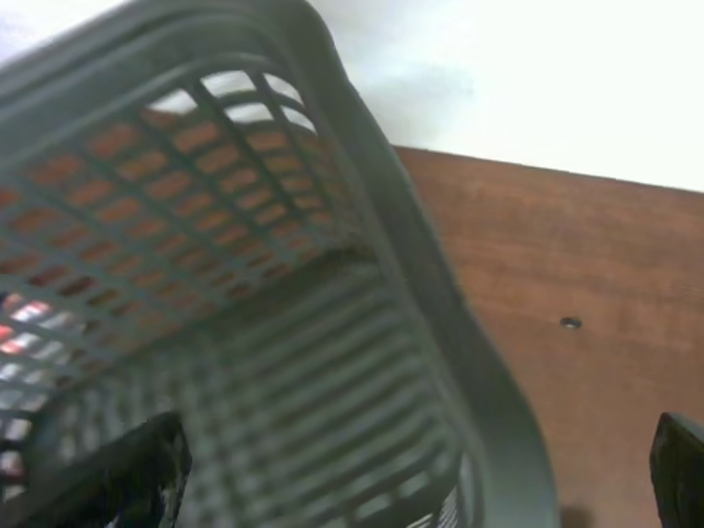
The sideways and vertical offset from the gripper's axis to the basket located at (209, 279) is 18.7 cm left and 11.2 cm down.
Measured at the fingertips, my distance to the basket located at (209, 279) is 36.4 cm.
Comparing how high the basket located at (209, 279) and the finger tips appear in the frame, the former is higher.
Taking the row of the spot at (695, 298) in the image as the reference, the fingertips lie below it.
